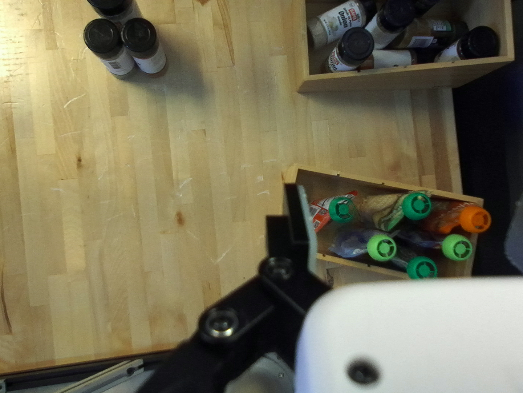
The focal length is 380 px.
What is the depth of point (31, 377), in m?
0.558
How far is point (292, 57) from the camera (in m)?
0.610
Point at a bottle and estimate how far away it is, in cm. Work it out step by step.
Pixel: (102, 34)
Opposite edges: (96, 56), (122, 42)
Size in pixels = sqrt((122 - 96)**2 + (56 - 42)**2) = 30 px
Physical size ~ 3.6 cm
Distance = focal length * physical size / size in pixels = 380 * 3.6 / 30 = 45.6 cm
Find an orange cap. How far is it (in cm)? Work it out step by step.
Pixel: (475, 217)
Opposite edges: (459, 219), (490, 219)
Size in pixels = 490 - 459 = 31 px
Physical size ~ 3.5 cm
Distance = focal length * physical size / size in pixels = 380 * 3.5 / 31 = 42.9 cm
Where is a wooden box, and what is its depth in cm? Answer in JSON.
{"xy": [344, 82], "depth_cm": 56.5}
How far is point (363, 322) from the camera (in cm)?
8.2
